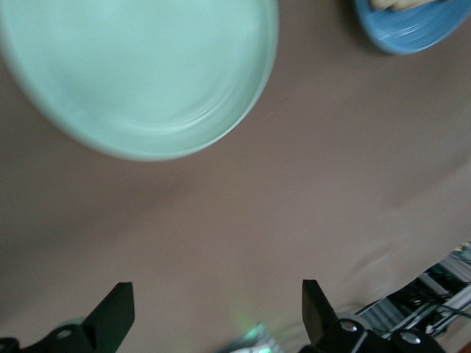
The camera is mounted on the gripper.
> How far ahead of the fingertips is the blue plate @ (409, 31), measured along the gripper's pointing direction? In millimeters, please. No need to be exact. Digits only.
177
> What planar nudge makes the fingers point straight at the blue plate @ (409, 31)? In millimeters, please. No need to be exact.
right by 205, then up by 216
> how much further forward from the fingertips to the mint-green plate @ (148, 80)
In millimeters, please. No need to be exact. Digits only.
97
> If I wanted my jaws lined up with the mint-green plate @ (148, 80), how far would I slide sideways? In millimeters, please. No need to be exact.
left by 68
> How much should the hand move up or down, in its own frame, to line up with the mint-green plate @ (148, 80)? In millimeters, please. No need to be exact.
up by 141
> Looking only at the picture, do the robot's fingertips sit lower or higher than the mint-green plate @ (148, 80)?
lower
